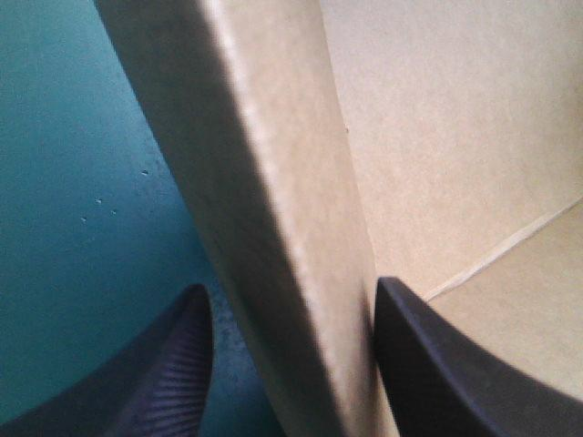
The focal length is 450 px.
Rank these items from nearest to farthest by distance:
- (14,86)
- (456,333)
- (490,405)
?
(490,405)
(456,333)
(14,86)

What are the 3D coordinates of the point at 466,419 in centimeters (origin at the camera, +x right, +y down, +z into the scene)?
(2.5, 3.1, 6.3)

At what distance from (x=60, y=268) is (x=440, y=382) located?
236mm

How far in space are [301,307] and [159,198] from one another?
19.0 centimetres

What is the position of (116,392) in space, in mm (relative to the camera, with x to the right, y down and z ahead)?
(-27, 31, 71)

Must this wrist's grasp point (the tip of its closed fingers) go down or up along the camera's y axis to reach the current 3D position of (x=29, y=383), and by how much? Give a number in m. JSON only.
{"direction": "down", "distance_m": 0.072}

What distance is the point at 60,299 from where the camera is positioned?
254 mm

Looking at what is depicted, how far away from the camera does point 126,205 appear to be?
0.855 feet

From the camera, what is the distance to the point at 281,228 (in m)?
0.085

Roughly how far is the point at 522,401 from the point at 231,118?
62 millimetres

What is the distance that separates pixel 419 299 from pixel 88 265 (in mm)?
211

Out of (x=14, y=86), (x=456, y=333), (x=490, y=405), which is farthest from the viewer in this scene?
(x=14, y=86)

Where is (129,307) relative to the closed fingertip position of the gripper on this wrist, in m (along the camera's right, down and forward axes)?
(-0.093, 0.033, 0.141)

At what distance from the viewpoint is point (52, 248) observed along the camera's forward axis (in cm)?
25.3

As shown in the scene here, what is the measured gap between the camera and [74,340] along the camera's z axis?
256 millimetres

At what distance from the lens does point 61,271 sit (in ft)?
0.834

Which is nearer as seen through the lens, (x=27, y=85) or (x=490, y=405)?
(x=490, y=405)

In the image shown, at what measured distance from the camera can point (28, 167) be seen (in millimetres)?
251

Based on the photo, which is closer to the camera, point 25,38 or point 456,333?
point 456,333

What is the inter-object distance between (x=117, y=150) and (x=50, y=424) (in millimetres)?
216

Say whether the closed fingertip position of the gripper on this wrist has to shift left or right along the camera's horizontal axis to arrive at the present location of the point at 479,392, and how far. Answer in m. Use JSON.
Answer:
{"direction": "right", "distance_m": 0.027}

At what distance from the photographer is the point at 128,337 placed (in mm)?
261

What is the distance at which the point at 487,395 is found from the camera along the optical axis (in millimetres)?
67

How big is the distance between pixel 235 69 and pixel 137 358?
54 mm

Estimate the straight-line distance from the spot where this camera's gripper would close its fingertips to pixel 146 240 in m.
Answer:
0.166

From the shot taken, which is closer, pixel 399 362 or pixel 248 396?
pixel 399 362

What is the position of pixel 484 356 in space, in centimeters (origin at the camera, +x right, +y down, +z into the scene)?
(3.4, 2.8, 8.0)
